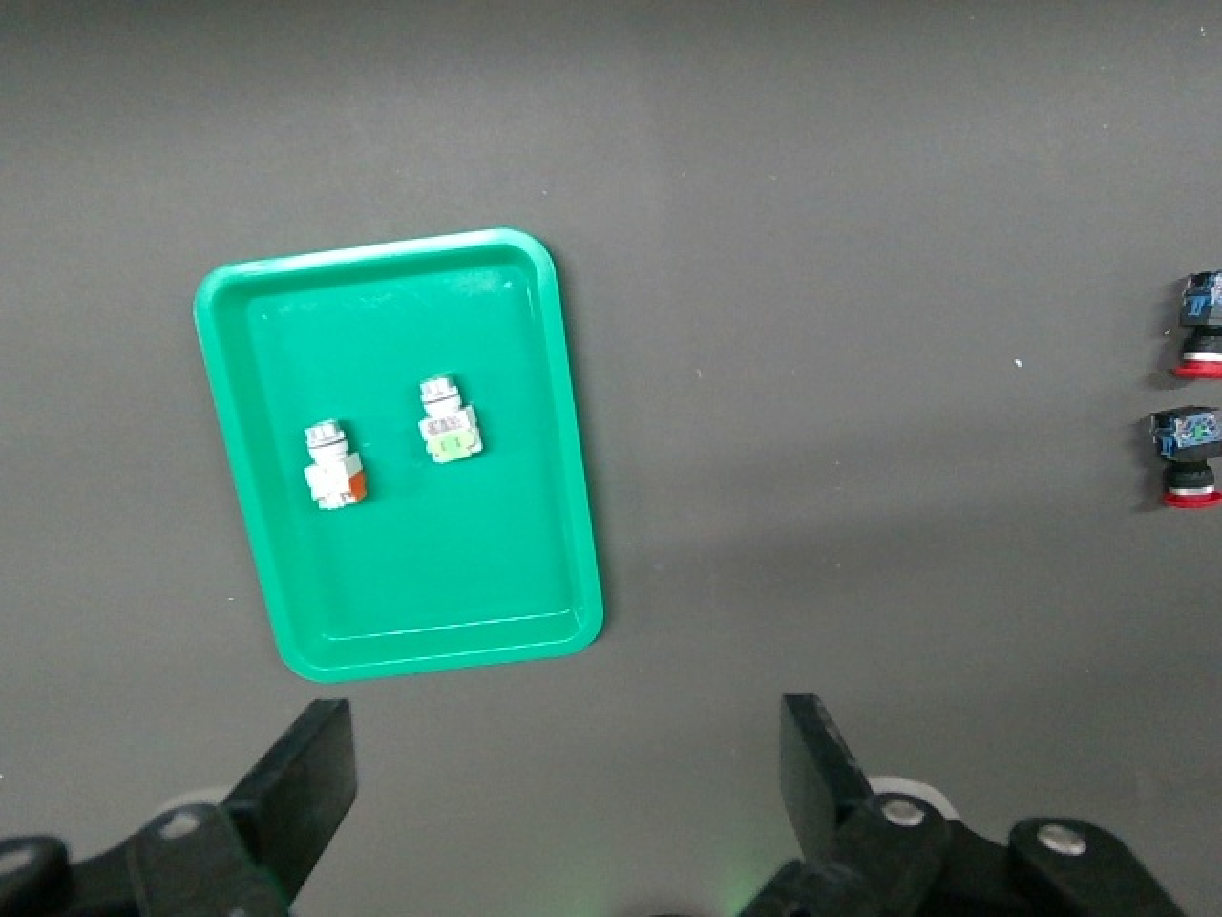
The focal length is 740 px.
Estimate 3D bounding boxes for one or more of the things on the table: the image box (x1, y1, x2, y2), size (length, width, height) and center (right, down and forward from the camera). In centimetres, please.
1. green plastic tray: [195, 229, 603, 682], [32.8, 26.3, 2.8], [-15.4, 0.6, 57.3] cm

